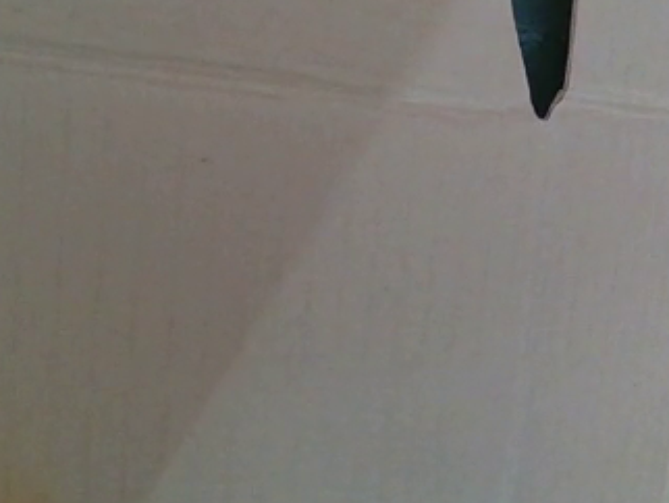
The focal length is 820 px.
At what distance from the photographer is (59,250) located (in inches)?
3.97

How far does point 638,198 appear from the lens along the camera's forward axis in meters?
0.132

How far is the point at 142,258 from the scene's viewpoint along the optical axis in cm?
10.4

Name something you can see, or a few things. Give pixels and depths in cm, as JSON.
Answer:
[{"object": "creased card", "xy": [586, 422], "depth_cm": 13.4}]

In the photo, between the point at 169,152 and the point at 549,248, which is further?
the point at 549,248

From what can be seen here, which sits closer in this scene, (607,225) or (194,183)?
(194,183)

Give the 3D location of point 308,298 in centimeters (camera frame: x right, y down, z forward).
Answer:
(-0.3, 0.6, 11.3)

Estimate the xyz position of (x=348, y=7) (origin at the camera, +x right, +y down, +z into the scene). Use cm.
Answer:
(0.2, -3.3, 10.9)

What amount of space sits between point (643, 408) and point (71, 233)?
9.8 centimetres

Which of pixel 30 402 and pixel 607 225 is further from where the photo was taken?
pixel 607 225

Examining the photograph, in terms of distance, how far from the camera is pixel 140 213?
0.103 metres

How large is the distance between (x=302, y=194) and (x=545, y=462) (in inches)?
2.42

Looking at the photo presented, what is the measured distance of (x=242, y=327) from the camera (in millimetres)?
110

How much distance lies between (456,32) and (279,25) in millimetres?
26

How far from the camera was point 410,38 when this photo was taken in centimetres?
11.3

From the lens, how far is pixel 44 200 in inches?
3.91

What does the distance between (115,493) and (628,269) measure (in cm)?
8.6

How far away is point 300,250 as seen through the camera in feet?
0.366
